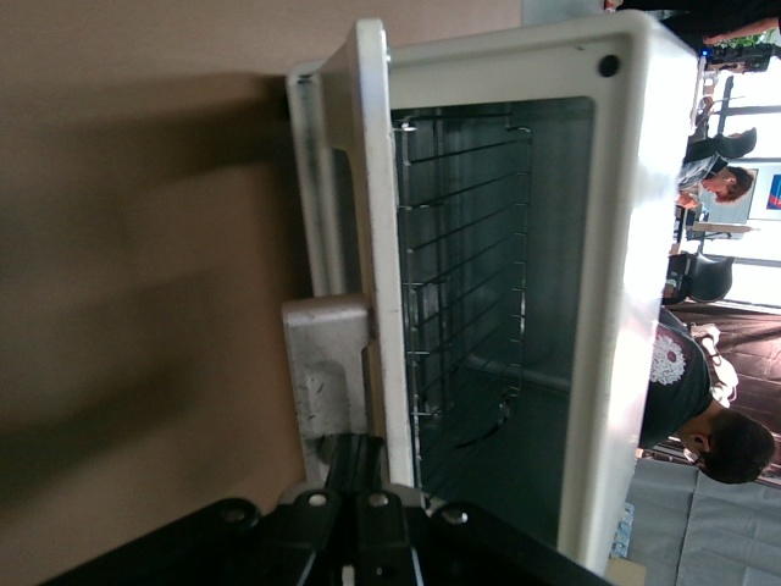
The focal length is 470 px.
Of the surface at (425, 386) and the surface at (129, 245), the surface at (129, 245) is lower.
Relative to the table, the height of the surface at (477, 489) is 115 mm.
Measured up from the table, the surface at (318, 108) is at 47 mm.
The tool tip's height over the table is 150 mm.
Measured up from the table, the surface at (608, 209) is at 198 mm.
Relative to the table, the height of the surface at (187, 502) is 0 mm.
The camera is 233 mm above the table.
